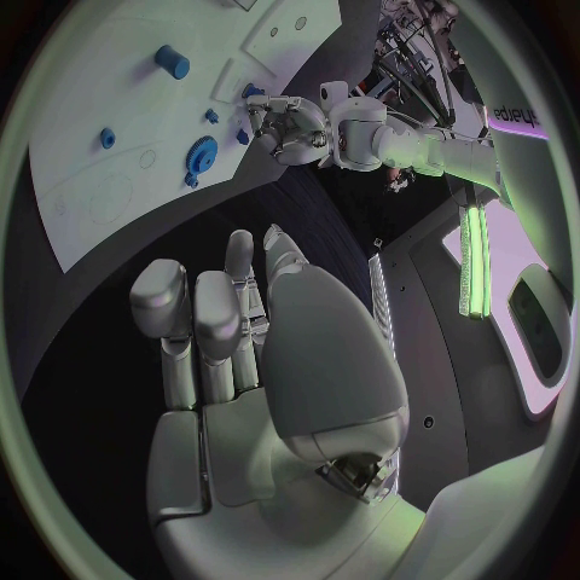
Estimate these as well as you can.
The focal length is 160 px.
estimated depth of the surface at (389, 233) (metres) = 2.37
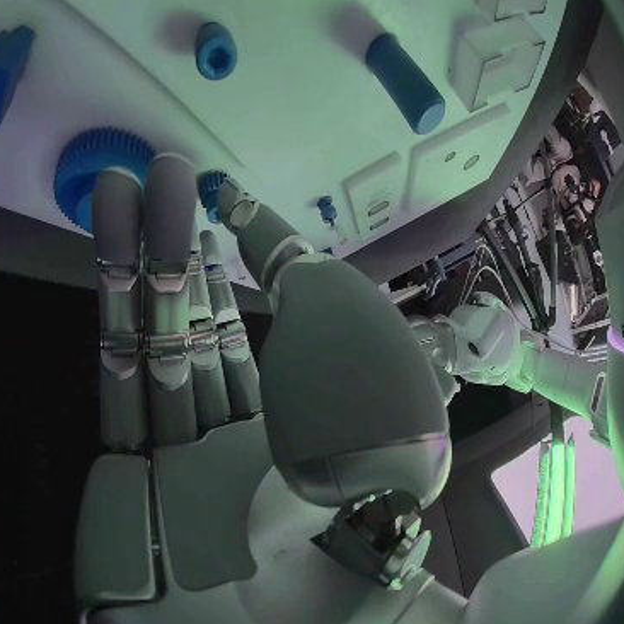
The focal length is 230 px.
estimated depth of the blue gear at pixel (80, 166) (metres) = 0.06
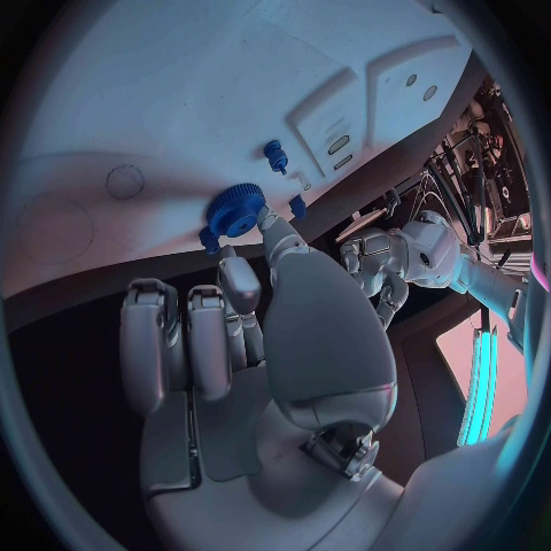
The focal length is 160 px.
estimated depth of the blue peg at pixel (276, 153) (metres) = 0.10
